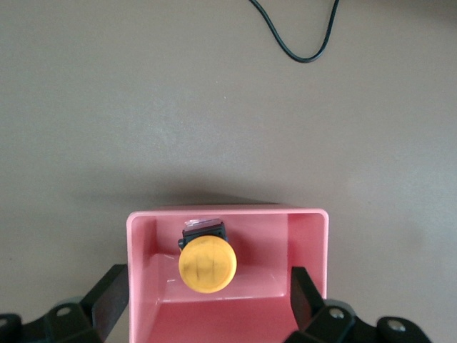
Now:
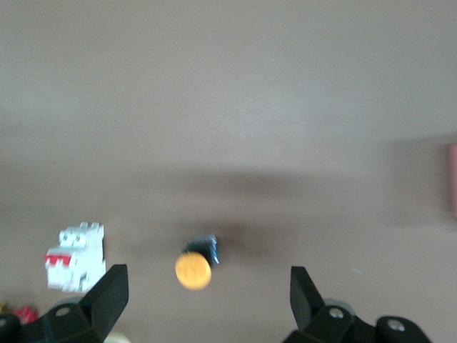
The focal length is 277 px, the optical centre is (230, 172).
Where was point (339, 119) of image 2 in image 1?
[5, 156]
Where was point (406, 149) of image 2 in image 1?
[97, 209]
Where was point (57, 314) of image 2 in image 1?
on the gripper
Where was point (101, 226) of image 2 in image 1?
out of view
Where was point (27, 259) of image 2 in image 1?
out of view
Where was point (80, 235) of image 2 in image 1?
out of view
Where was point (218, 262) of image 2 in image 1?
out of view
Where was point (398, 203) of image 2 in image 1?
[81, 282]
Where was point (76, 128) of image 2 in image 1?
out of view
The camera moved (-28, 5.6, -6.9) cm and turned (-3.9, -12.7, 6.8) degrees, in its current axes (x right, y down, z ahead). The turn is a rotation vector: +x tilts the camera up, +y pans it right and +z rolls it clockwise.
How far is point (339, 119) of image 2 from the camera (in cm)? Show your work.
Same point in image 1: (5, 156)
Lens distortion: small
Corrected for the turn = (5, 156) rotated by (3.9, 12.7, -6.8) degrees = (91, 160)
Shift in x = 91 - 339 = -248 px
Pixels from centre = 91 - 230 = -139 px
Depth = (focal length * move right - pixels from centre * move ahead) / shift = (277 * (-28) - (-139) * (-6.9)) / (-248) = (-7756 - 959.1) / (-248) = -8715.1 / (-248) = 35.1 cm
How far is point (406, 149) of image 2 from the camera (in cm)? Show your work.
Same point in image 1: (97, 209)
Lens distortion: small
Corrected for the turn = (97, 209) rotated by (3.9, 12.7, -6.8) degrees = (171, 199)
Shift in x = 171 - 406 = -235 px
Pixels from centre = 171 - 230 = -59 px
Depth = (focal length * move right - pixels from centre * move ahead) / shift = (277 * (-28) - (-59) * (-6.9)) / (-235) = (-7756 - 407.1) / (-235) = -8163.1 / (-235) = 34.7 cm
